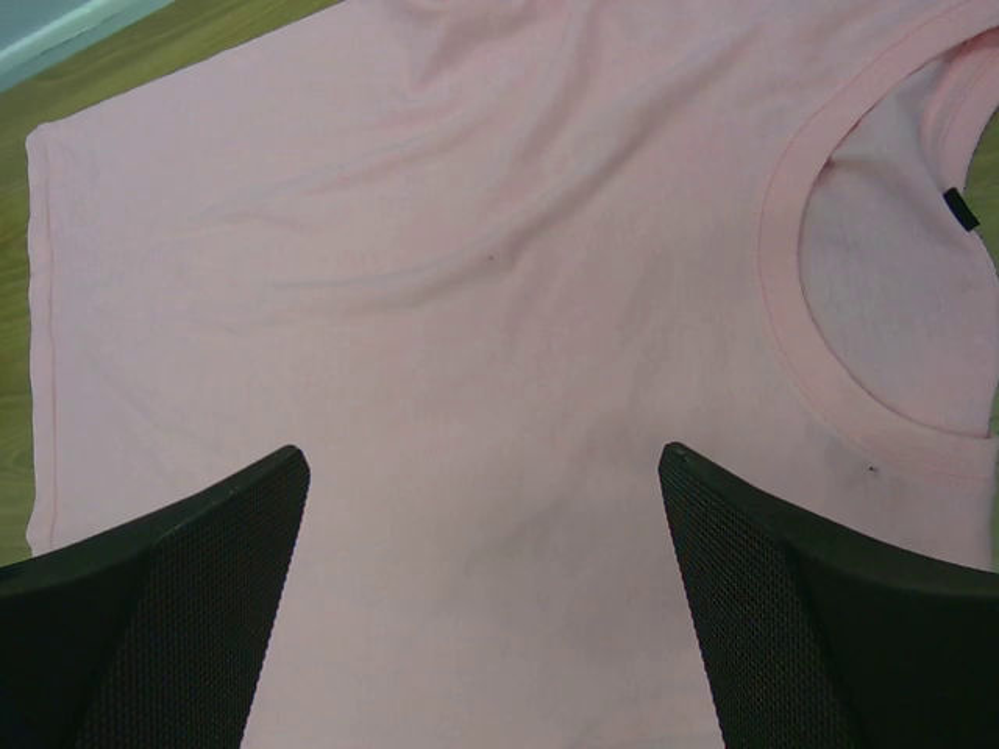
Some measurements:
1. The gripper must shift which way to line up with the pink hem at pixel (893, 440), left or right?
Right!
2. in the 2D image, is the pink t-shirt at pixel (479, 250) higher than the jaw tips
Yes.
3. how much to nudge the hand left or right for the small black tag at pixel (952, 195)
17.9 centimetres right, approximately.
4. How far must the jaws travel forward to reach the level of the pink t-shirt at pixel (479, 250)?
17.1 centimetres from the fingertips.
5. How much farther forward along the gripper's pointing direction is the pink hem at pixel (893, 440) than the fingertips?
The pink hem at pixel (893, 440) is 5.0 centimetres ahead.
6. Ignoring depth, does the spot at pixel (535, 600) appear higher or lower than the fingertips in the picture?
In the picture, the spot at pixel (535, 600) appears lower than the fingertips.
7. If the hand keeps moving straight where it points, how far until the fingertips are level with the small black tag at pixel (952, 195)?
12.0 centimetres along the approach axis.
